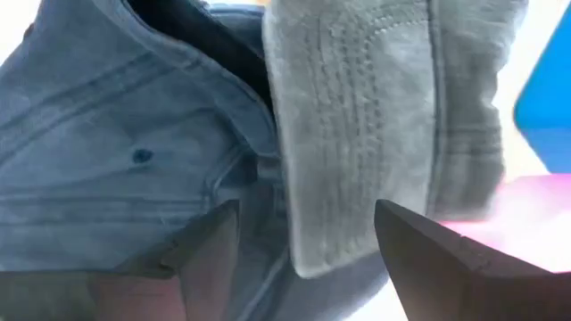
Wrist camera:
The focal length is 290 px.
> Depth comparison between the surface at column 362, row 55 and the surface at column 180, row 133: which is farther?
The surface at column 180, row 133.
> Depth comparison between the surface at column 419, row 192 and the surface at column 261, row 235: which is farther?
The surface at column 261, row 235.
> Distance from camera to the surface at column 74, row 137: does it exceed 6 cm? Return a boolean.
True
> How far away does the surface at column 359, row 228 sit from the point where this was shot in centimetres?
~12 cm.
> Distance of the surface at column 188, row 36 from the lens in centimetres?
~10 cm.
